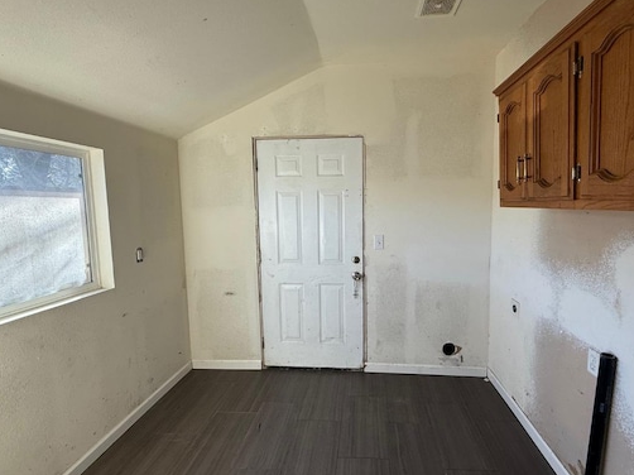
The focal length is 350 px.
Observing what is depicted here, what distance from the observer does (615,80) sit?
103 cm

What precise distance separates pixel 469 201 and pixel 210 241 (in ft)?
7.33

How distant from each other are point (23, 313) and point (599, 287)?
2.71 meters

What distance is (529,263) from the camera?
2.10m

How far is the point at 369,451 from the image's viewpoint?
81.7 inches

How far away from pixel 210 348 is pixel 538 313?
2.66 meters

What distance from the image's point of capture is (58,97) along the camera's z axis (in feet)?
6.32

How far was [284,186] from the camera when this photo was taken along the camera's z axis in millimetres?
2997

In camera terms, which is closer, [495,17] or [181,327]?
[495,17]

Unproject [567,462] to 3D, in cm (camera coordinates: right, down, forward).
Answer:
(131, 117, 171)

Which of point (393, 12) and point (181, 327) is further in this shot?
point (181, 327)

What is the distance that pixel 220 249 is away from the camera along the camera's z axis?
3167 mm

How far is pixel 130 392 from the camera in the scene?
99.3 inches

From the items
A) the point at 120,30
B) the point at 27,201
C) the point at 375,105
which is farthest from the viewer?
the point at 375,105

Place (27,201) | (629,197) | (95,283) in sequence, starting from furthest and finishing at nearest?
(95,283) → (27,201) → (629,197)

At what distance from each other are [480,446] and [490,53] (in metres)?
2.75

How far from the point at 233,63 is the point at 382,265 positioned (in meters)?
1.83

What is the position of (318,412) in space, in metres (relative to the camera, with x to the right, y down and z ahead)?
(0.03, 1.24, 2.50)

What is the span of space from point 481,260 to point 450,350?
2.63ft

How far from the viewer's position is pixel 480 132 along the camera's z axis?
2685 mm

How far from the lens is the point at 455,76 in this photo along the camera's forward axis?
2.68 m

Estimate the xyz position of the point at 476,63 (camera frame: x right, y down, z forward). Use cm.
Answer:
(126, -137, 264)

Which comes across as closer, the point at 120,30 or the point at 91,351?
the point at 120,30
